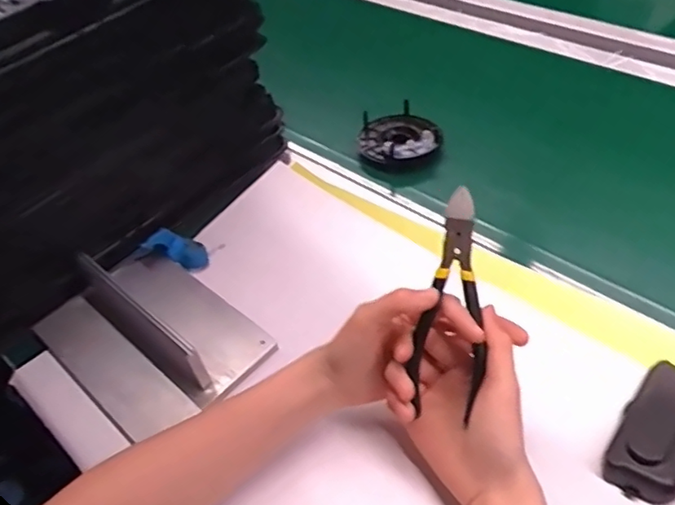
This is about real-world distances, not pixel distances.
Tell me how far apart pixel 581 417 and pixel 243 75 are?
1.537 ft

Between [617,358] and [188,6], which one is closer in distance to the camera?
[617,358]

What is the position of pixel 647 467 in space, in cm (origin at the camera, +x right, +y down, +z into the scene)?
(21.1, 14.6, 39.4)

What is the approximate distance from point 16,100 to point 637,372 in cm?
54.8

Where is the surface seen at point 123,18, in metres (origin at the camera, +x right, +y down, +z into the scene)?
(-0.184, -0.201, 0.498)

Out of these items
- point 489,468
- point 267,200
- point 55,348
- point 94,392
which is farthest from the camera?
point 267,200

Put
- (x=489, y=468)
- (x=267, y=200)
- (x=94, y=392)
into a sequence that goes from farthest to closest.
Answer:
(x=267, y=200) → (x=94, y=392) → (x=489, y=468)

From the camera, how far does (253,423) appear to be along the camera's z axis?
42.8 cm

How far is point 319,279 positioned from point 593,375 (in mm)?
345

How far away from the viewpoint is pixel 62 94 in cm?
50.8

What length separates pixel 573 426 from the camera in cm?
44.3

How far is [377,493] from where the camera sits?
1.401 ft

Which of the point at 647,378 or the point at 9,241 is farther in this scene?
the point at 9,241

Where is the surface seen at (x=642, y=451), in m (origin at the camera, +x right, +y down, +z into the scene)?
(0.213, 0.139, 0.405)

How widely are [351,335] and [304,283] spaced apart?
11.95 inches

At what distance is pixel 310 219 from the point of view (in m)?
0.70

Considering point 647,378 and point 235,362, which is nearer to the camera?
point 647,378

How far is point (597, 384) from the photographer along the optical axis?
456 millimetres

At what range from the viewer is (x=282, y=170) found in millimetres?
681

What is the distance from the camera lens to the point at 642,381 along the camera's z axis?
450 millimetres

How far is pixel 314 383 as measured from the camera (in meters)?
0.43

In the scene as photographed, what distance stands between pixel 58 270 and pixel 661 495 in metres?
0.55

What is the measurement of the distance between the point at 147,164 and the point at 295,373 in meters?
0.26
